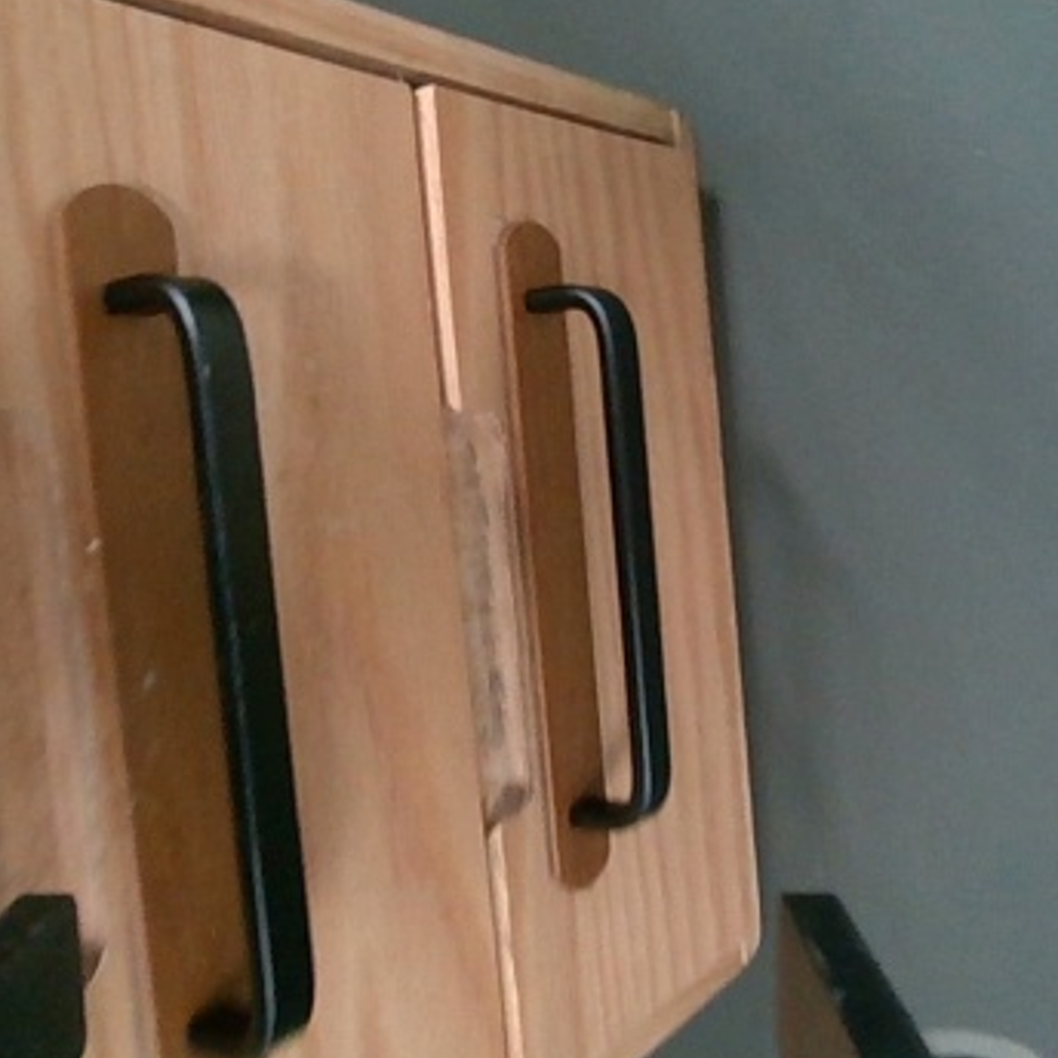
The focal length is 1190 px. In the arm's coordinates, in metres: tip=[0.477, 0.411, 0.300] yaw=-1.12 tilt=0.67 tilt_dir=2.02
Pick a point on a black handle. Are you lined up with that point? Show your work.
Black handle: pixel (235, 1031)
Going straight down, the gripper lands at: (1042, 566)
Gap right in the picture ≈ -0.083 m
Gap up in the picture ≈ -0.063 m
Picture right, in the arm's axes = (cos(yaw), sin(yaw)) = (cos(-1.12), sin(-1.12)) = (0.436, -0.900)
Picture up, in the arm's axes = (-sin(yaw), cos(yaw)) = (0.900, 0.436)
Move = gap right · picture right + gap up · picture up = -0.083 · (0.436, -0.900) + (-0.063) · (0.900, 0.436) = (-0.093, 0.047) m
New position = tip + move = (0.477, 0.411) + (-0.093, 0.047) = (0.384, 0.458) m
Length of the move = √((-0.093)² + 0.047²) = 0.104 m
Lined up (within 0.02 m)? 0.104 ≥ 0.02, so no
